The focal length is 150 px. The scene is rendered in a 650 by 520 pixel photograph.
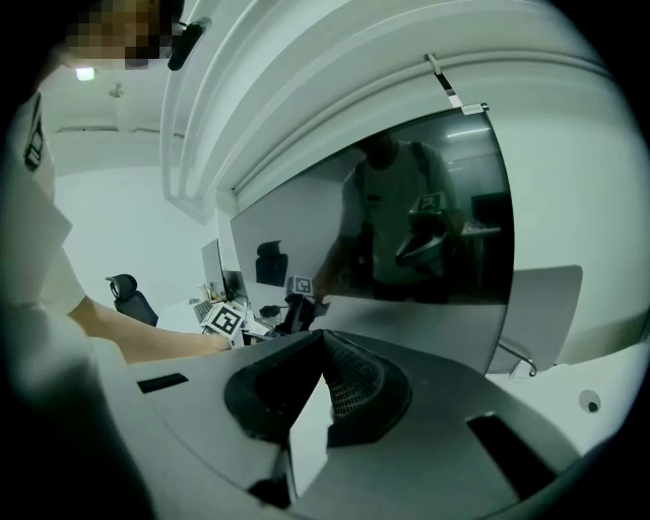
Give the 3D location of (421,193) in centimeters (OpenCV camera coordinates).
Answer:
(10.3, -6.6, 13.9)

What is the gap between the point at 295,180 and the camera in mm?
243

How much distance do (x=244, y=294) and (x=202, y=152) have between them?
50.38 inches

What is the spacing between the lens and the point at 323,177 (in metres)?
0.21

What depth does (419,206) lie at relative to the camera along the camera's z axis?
0.470 ft

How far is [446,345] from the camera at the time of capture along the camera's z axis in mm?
152

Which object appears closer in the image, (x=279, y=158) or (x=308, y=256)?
(x=308, y=256)

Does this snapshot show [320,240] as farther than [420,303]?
Yes

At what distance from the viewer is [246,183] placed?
1.24 metres

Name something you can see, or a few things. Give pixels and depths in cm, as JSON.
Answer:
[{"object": "screen", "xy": [406, 223], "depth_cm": 15.6}]

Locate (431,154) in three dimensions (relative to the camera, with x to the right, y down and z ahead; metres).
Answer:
(0.111, -0.105, 0.123)

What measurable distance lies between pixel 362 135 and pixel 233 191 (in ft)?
4.59

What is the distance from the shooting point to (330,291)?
0.25 meters

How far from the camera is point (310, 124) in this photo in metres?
0.68

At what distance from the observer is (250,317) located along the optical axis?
74.7cm

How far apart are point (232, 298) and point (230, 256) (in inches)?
20.81

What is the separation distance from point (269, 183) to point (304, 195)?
3.174 ft
